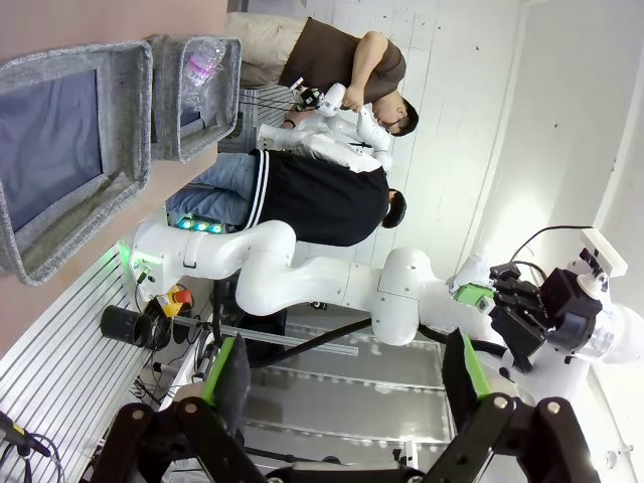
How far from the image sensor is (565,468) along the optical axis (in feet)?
0.212

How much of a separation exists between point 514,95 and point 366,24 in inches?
56.70

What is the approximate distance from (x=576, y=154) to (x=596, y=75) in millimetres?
530

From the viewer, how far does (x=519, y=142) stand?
2646 millimetres

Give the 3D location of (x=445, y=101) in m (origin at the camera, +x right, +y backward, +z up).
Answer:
(1.070, -2.942, 1.291)

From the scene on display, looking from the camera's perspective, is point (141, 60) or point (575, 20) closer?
point (141, 60)

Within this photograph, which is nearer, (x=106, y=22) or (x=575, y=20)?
(x=106, y=22)

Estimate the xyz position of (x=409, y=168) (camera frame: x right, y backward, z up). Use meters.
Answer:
(0.789, -3.293, 0.731)

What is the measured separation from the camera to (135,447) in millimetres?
78

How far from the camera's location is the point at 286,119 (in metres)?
1.857

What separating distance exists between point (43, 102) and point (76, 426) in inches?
26.91

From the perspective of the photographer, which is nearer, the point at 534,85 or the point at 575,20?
the point at 575,20

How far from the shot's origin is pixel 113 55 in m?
0.396

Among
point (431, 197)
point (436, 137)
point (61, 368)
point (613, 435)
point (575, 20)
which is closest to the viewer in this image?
point (61, 368)

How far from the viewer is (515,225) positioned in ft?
8.651

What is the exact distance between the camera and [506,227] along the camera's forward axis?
280.7cm

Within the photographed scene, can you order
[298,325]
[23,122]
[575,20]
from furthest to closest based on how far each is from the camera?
[298,325]
[575,20]
[23,122]

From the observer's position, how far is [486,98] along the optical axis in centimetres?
286.3

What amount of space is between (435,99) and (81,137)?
308.9 centimetres

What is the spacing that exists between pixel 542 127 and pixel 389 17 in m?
1.563

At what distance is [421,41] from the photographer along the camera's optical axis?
272.9 cm

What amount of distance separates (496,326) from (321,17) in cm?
318.4

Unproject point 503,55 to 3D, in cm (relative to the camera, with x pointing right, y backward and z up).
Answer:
(159.1, -265.9, 169.6)
